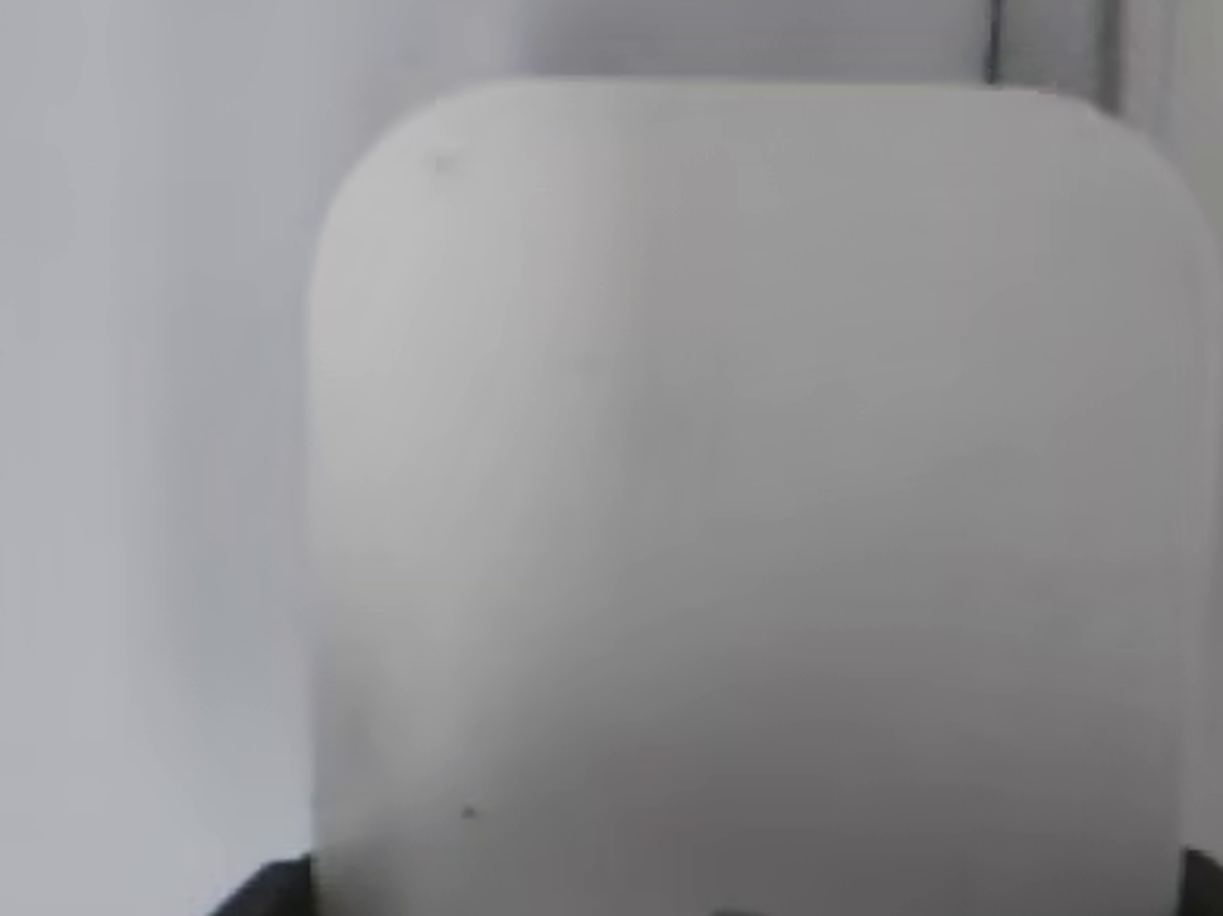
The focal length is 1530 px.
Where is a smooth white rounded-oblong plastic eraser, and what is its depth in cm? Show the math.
Location: (769, 425)
Endpoints: (321, 765), (1177, 765)
Apparent span = 1177 - 321 = 856 px
Real span ≈ 5.8 cm
Distance from the camera = focal length · real span / apparent span = 1530 · 5.8 / 856 = 10.4 cm
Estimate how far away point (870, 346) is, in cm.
10.0
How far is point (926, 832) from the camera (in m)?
0.104
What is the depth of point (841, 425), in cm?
10.0
